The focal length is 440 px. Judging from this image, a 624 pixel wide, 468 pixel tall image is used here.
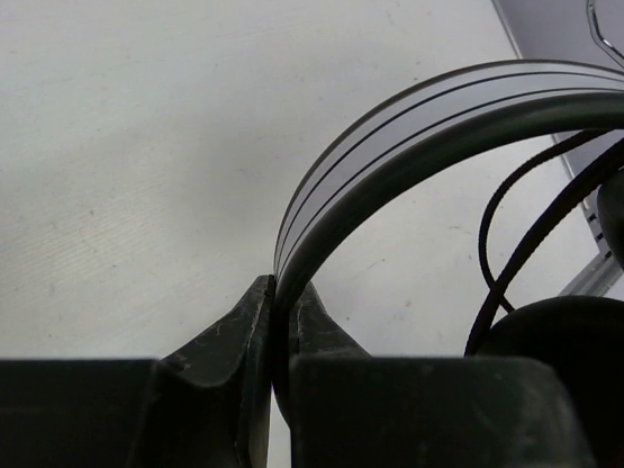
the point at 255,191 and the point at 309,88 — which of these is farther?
the point at 309,88

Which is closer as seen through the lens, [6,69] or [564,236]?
[6,69]

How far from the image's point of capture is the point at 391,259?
41.5 cm

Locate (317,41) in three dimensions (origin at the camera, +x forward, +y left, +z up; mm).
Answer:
(412, -5, 180)

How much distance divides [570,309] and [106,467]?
0.628 feet

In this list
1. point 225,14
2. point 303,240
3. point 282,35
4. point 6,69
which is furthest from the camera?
point 282,35

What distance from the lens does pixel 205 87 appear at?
34.9 cm

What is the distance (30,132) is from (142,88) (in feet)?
0.270

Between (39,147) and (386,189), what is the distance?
27.2 cm

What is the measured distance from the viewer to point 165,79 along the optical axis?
33.4 centimetres

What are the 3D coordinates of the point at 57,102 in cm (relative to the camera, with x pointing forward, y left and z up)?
(29.3, 17.2, 8.9)

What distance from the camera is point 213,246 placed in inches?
13.06

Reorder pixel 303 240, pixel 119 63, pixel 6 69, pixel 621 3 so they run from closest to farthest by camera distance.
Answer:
pixel 303 240 < pixel 6 69 < pixel 119 63 < pixel 621 3

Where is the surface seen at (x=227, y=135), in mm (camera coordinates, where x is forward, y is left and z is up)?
(352, 68, 79)

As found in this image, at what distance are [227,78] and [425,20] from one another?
0.856ft

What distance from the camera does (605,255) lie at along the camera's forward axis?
0.606 meters

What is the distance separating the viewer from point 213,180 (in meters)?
0.340

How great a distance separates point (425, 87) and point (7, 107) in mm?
279

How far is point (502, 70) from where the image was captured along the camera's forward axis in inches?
4.50

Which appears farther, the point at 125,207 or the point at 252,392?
the point at 125,207

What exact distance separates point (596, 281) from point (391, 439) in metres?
0.672

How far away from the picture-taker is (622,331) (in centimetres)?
16.6

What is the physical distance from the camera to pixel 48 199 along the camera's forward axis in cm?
28.1
